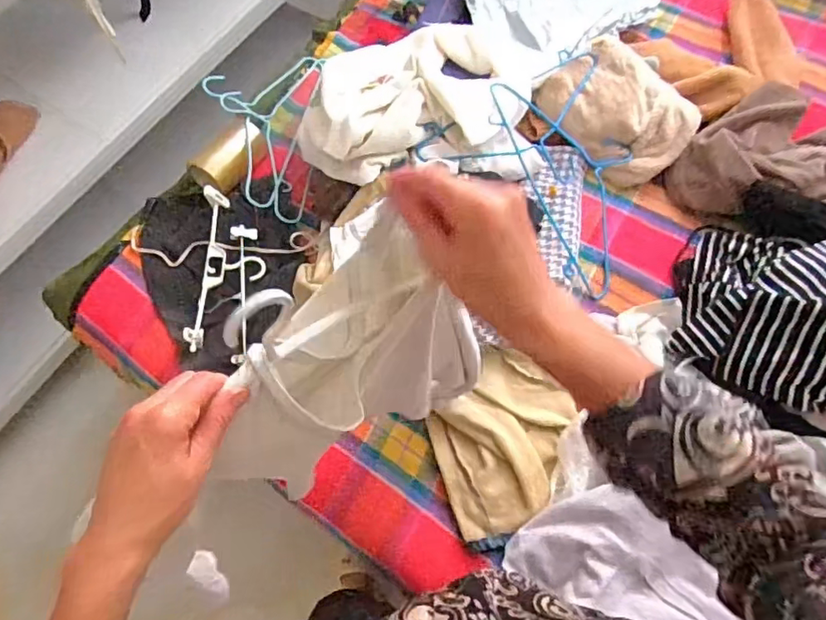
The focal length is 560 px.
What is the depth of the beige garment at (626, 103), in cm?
110.9
